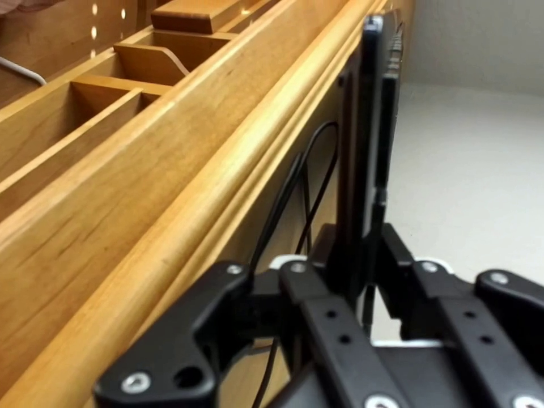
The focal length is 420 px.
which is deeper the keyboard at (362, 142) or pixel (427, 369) the keyboard at (362, 142)
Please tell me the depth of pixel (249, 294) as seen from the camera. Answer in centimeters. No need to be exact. 11 centimeters
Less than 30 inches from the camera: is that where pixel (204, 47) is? yep
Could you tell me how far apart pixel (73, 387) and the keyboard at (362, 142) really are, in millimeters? 115 millimeters
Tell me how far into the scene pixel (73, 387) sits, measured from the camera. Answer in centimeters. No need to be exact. 13 centimeters
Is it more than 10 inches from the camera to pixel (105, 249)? nope
